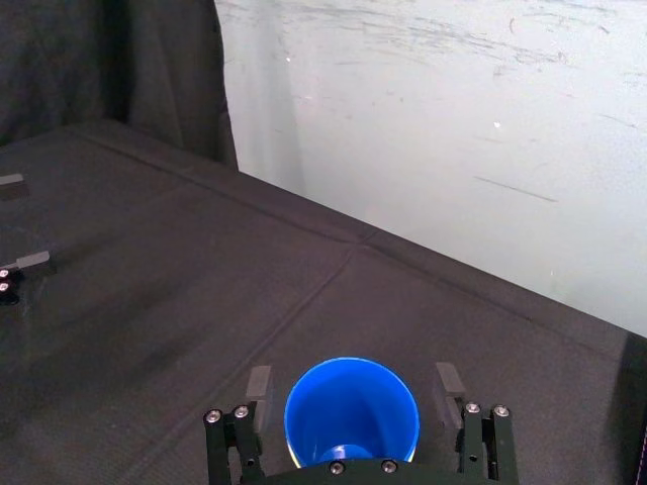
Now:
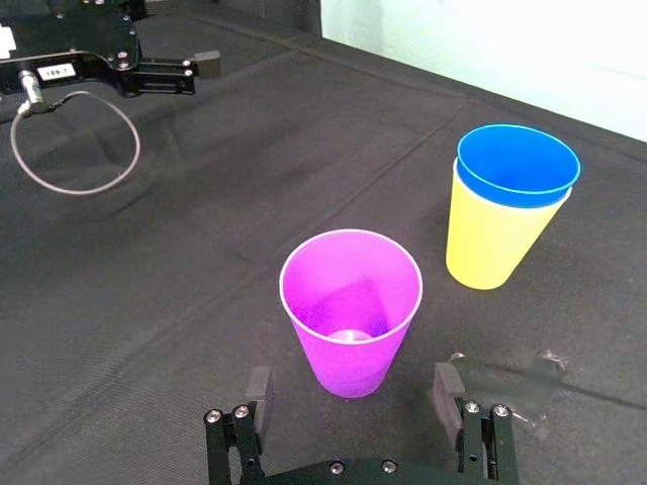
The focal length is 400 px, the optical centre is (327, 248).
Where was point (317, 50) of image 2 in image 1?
[216, 181]
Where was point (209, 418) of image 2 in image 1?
on the gripper
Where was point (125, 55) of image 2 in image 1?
out of view
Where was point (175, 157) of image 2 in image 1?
[26, 338]
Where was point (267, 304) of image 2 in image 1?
out of view
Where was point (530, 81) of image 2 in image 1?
[437, 192]
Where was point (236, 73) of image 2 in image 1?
[122, 214]
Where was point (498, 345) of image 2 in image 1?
out of view
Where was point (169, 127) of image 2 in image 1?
[29, 293]
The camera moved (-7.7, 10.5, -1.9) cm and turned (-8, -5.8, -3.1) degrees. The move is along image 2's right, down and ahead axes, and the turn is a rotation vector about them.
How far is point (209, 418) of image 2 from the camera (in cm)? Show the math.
Match in image 1: it moves with the camera, so can't triangulate
Depth by eye ≈ 15.0 cm
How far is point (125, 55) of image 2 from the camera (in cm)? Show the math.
Match in image 1: out of view, so can't triangulate
Depth by eye ≈ 27.7 cm
